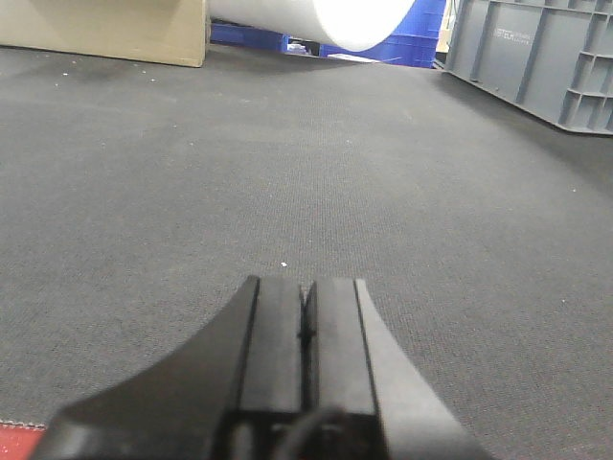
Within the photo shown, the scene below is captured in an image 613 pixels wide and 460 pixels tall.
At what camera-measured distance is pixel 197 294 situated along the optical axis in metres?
0.330

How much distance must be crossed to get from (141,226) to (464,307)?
27.0 cm

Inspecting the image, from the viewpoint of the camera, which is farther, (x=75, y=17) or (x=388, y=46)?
(x=388, y=46)

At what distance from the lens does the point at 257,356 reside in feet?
0.281

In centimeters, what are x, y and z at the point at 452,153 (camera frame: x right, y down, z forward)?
(23.0, -7.6, 69.0)

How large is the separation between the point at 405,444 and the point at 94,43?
1160 mm

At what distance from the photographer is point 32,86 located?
786 mm

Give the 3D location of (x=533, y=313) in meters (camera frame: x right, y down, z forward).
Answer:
(0.179, 0.081, 0.354)

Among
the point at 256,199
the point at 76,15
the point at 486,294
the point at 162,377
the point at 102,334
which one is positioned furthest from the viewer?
the point at 76,15

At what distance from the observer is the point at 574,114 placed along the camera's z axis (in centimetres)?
82.4

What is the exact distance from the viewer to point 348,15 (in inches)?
45.82

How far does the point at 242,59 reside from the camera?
3.998ft

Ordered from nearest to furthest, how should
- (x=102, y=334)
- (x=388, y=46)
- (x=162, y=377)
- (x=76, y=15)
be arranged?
(x=162, y=377)
(x=102, y=334)
(x=76, y=15)
(x=388, y=46)

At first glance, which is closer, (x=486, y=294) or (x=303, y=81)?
(x=486, y=294)

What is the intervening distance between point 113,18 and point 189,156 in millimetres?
639

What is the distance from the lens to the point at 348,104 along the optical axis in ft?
2.917

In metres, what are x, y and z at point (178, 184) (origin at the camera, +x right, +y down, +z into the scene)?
(-0.120, -0.022, 0.492)

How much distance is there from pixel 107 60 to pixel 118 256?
804 millimetres

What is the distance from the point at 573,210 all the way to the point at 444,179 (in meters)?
0.144

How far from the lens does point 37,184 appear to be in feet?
1.517

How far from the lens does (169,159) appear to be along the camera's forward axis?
0.554 meters

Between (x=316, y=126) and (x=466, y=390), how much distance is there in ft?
1.711

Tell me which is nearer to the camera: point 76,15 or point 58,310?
point 58,310
